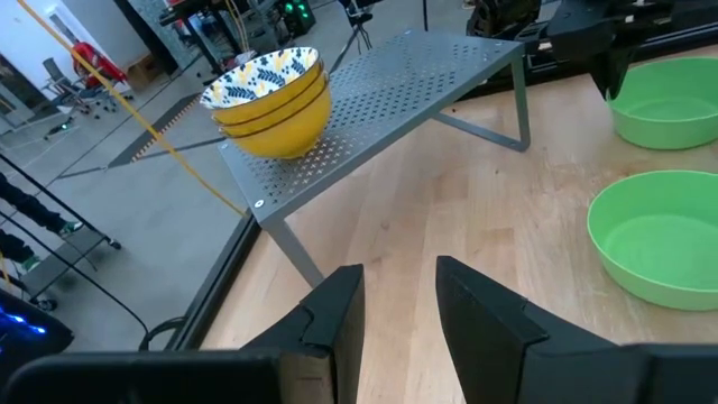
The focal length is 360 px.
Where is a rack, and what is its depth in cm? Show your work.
Pixel: (392, 101)
Edge pixels: (257, 221), (523, 49)
Apparent size = √((523 − 257)² + (221 − 49)²) = 317 px
Real size ≈ 30.9 cm
Depth = focal length × real size ÷ apparent size = 360 × 30.9 ÷ 317 = 35.1 cm
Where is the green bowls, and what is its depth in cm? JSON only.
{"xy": [657, 235], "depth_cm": 30.5}
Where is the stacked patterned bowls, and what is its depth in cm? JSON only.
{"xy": [269, 95], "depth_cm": 29.4}
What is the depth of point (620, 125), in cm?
38.4
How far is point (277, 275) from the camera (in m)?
0.458
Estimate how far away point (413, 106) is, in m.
0.353
